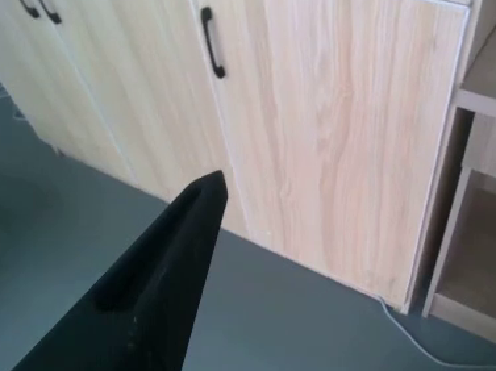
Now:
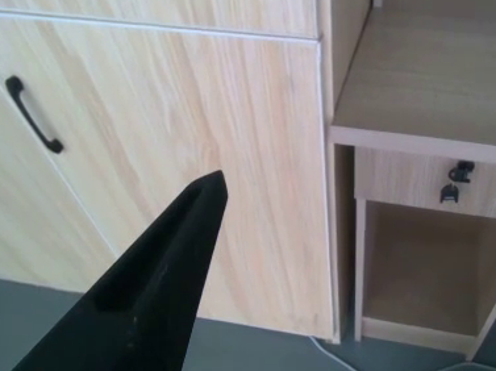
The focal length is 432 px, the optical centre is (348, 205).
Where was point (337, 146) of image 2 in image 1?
[458, 110]
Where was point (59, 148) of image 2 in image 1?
[222, 74]
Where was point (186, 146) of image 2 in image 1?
[325, 89]
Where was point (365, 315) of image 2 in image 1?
[438, 292]
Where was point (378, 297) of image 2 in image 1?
[453, 282]
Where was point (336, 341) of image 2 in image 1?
[404, 311]
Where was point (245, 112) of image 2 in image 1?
[385, 64]
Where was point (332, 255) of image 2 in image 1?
[425, 219]
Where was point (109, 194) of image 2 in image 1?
[249, 123]
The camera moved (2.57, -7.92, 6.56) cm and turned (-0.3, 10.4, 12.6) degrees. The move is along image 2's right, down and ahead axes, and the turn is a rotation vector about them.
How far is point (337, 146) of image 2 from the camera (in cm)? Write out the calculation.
In image 1: (458, 110)
Lens distortion: small
With the camera's turn undone = (458, 110) rotated by (0.3, -10.4, -12.6) degrees = (355, 97)
Shift in y = 97 − 146 = -49 px
Pixels from centre = 97 − 205 = -108 px
Depth = (focal length × move down − pixels from centre × move ahead) / shift = (432 × (-7.92) − (-108) × 6.56) / (-49) = (-3421.44 − (-708.48)) / (-49) = -2712.96 / (-49) = 55.4 cm
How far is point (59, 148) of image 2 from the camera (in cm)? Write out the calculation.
In image 1: (222, 74)
Lens distortion: small
With the camera's turn undone = (222, 74) rotated by (0.3, -10.4, -12.6) degrees = (102, 103)
Shift in y = 103 − 148 = -45 px
Pixels from centre = 103 − 205 = -102 px
Depth = (focal length × move down − pixels from centre × move ahead) / shift = (432 × (-7.92) − (-102) × 6.56) / (-45) = (-3421.44 − (-669.12)) / (-45) = -2752.32 / (-45) = 61.2 cm
